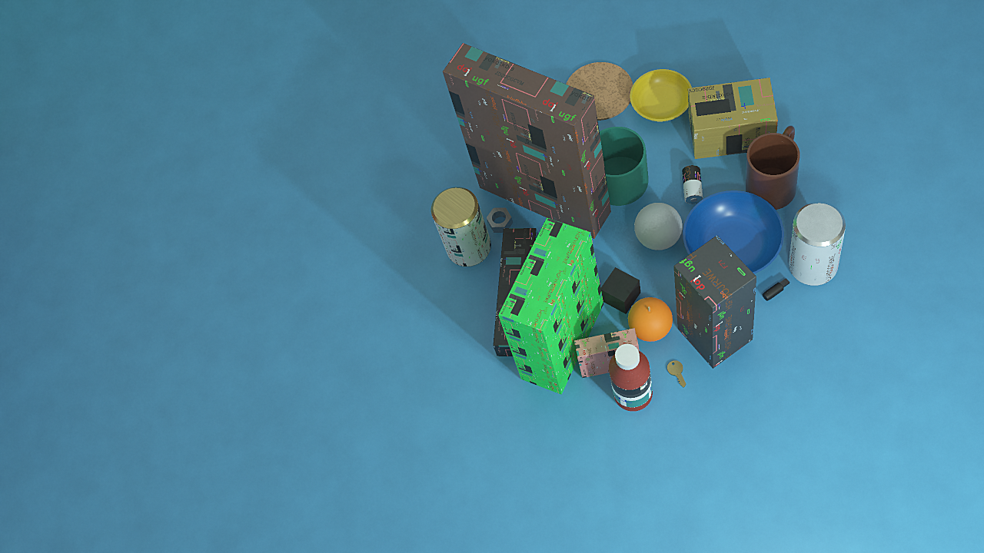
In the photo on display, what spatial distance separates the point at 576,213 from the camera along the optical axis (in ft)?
5.85

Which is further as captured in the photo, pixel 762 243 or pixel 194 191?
pixel 194 191

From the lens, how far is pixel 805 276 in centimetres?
172.0

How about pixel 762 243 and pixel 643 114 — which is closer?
pixel 762 243

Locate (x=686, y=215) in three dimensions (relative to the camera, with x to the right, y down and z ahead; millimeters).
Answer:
(278, -87, 1820)

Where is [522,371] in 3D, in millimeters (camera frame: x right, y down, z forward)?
(41, 128, 1712)

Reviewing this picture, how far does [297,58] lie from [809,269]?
89.1 cm

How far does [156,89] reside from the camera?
2.08m

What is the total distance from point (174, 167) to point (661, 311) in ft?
2.67

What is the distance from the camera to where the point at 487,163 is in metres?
1.80

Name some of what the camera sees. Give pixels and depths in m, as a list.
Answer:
- battery (692, 184): 1.811 m
- bottle (630, 378): 1.611 m

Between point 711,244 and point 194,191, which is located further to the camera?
point 194,191

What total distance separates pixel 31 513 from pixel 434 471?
0.57 m

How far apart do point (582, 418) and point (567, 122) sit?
15.95 inches

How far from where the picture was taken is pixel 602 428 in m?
1.70

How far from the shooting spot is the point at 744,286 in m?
1.55

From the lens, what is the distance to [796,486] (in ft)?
5.31

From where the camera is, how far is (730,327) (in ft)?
5.35
